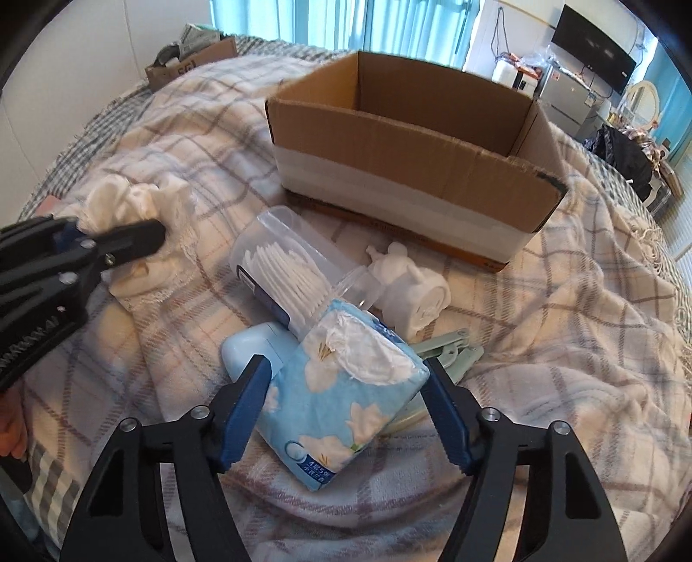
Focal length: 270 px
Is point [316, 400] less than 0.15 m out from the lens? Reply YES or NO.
YES.
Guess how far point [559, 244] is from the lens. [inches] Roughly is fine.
Approx. 8 in.
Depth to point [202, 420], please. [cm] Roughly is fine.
Approx. 7 cm.
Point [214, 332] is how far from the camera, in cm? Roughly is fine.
Approx. 15 cm.
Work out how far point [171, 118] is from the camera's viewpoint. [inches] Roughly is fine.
Approx. 8 in.
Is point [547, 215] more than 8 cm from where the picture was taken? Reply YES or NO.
YES.
